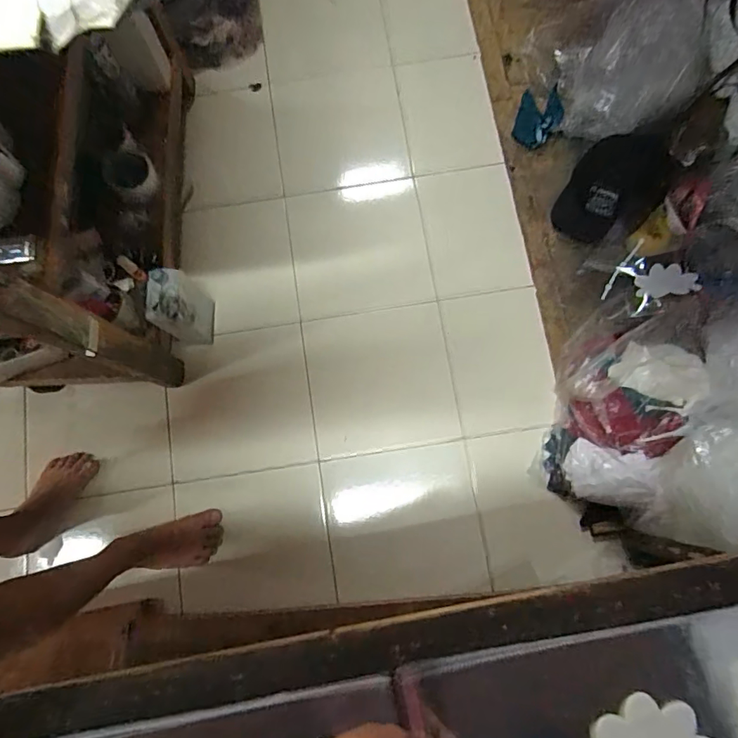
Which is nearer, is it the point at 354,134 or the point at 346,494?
the point at 346,494

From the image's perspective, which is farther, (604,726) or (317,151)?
(317,151)

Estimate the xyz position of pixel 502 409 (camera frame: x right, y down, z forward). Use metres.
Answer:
(0.277, 0.084, 0.998)

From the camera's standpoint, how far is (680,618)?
473 mm

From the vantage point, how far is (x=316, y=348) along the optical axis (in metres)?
1.013

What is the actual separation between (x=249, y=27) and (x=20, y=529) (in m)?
1.200

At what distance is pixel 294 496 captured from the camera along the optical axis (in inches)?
37.63

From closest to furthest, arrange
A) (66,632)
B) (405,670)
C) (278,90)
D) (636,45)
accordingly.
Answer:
(405,670) → (66,632) → (636,45) → (278,90)

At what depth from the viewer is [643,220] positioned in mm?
1026

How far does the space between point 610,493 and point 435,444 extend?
1.091 feet

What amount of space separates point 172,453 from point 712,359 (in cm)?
106.6

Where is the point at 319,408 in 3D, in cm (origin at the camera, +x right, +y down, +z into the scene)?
(-10.5, 8.3, 99.3)

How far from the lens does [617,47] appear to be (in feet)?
3.510

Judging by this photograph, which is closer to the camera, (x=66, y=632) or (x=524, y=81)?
(x=66, y=632)

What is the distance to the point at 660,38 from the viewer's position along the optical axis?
104.3cm

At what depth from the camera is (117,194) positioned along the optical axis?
87.1 centimetres

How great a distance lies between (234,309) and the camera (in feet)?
3.332

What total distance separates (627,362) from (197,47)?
3.881ft

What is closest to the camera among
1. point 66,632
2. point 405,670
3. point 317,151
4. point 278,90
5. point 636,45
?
point 405,670

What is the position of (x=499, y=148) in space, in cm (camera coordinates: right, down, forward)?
(30.5, -51.8, 112.5)

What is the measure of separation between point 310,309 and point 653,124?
33.30 inches

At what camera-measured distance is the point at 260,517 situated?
3.097 feet

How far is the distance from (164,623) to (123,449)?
1.141ft
